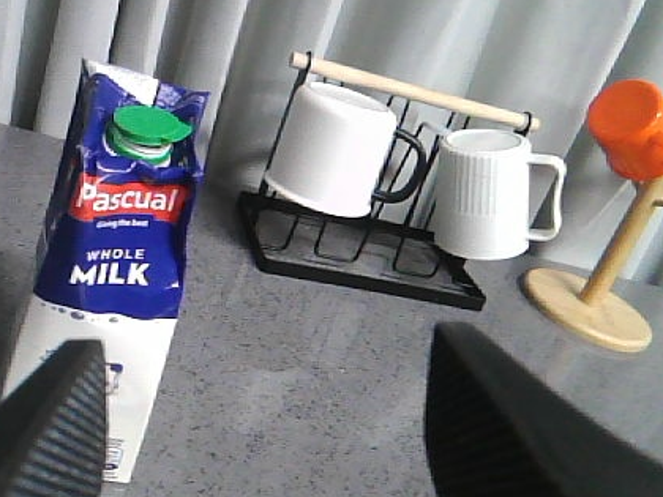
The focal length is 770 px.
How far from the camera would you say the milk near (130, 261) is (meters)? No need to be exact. About 0.35 m
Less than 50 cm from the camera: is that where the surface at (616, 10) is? No
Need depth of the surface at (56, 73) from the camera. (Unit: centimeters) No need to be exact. About 74 cm
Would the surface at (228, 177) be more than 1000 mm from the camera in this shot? No
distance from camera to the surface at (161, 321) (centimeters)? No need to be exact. About 36 cm
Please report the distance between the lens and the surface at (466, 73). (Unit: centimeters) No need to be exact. About 85 cm
